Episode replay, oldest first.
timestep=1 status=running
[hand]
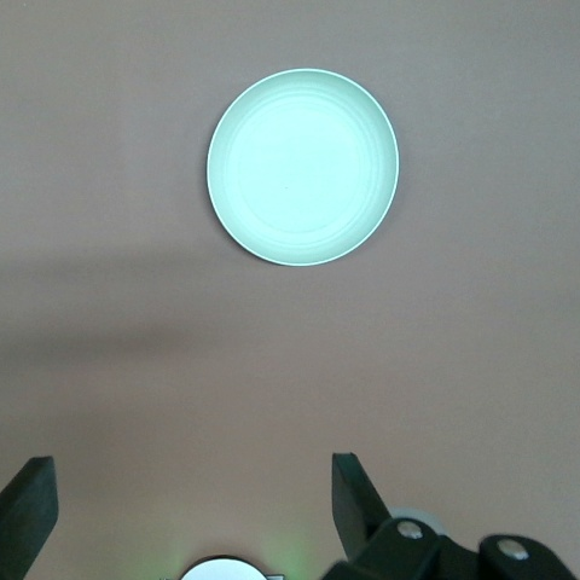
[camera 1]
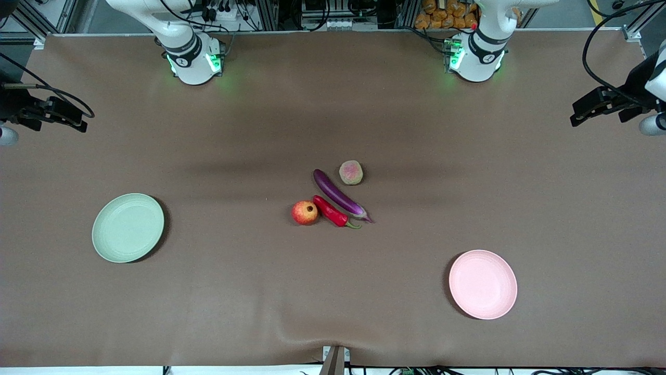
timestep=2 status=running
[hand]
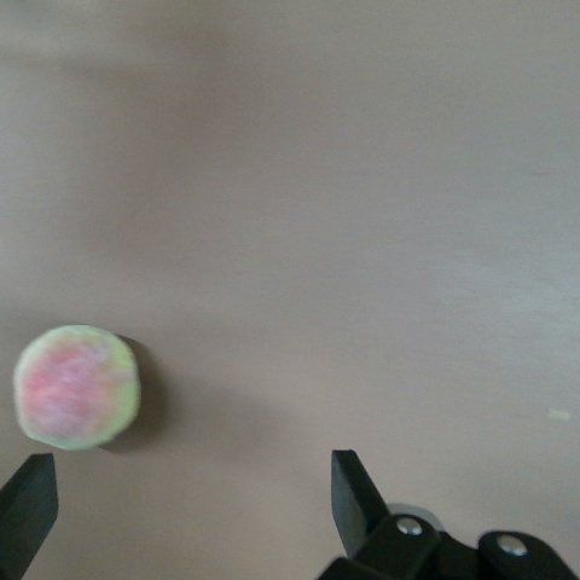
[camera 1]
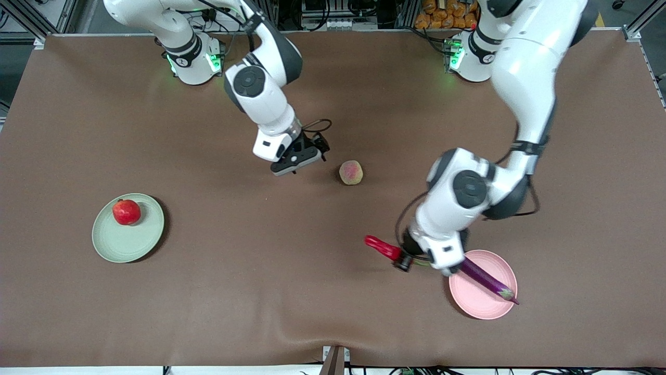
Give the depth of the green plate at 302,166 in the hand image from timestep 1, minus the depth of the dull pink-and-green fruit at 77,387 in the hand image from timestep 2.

296 mm

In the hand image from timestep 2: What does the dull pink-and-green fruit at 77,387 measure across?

76 mm

